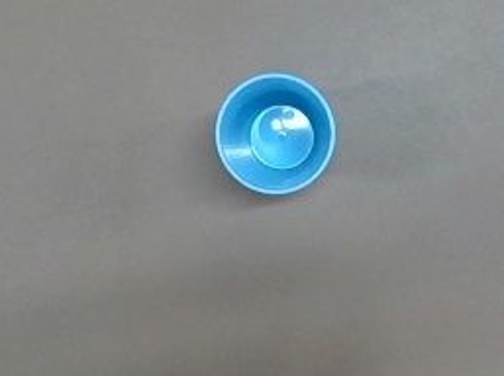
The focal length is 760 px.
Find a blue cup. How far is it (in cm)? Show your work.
Location: (275, 122)
Edges: (233, 92), (316, 175)
Apparent size = √((316 − 233)² + (175 − 92)²) = 117 px
Real size ≈ 8.8 cm
Distance from the camera = focal length × real size ÷ apparent size = 760 × 8.8 ÷ 117 = 57.2 cm
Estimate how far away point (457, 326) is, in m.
0.640
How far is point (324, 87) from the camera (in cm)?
62.1
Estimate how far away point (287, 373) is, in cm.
64.6
